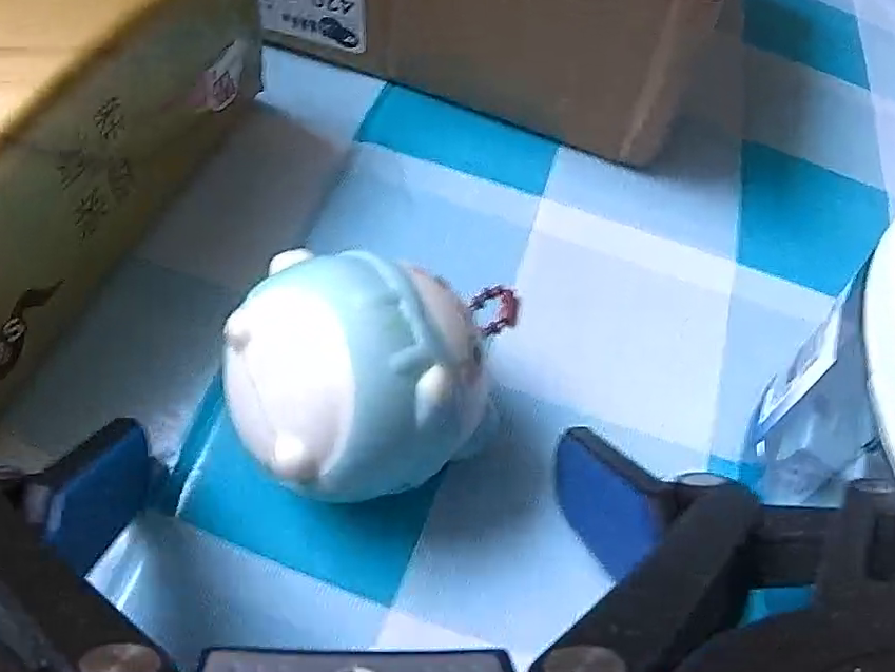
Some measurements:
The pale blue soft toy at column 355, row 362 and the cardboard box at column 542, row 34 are 11.0 cm apart.
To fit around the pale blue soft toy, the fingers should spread 4.9 cm.
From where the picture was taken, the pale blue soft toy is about 12.6 cm away.
